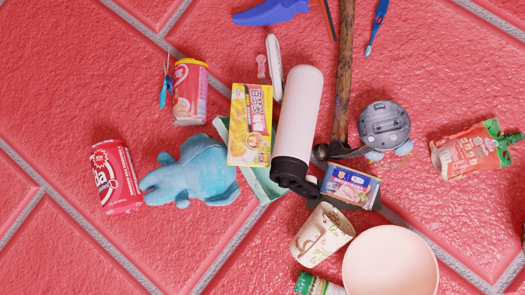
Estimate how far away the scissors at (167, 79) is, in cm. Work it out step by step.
Edges: (169, 47), (162, 108)
Real size parallel to the image plane ≈ 12.2 cm
Apparent size = √((169 − 162)² + (108 − 47)²) = 61 px
Focal length ≈ 380 px
Distance = focal length × real size / apparent size = 380 × 12.2 / 61 = 76.0 cm
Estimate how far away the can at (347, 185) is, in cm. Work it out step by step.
Edges: (324, 176), (376, 195)
Real size parallel to the image plane ≈ 9.7 cm
Apparent size = √((376 − 324)² + (195 − 176)²) = 55 px
Distance = focal length × real size / apparent size = 380 × 9.7 / 55 = 67.0 cm
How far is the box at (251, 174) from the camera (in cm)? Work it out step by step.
Edges: (218, 115), (270, 202)
Real size parallel to the image plane ≈ 18.9 cm
Apparent size = √((270 − 218)² + (202 − 115)²) = 101 px
Distance = focal length × real size / apparent size = 380 × 18.9 / 101 = 71.1 cm
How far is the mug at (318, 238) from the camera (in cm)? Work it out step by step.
Edges: (296, 260), (342, 213)
Real size parallel to the image plane ≈ 11.2 cm
Apparent size = √((342 − 296)² + (260 − 213)²) = 66 px
Distance = focal length × real size / apparent size = 380 × 11.2 / 66 = 64.5 cm
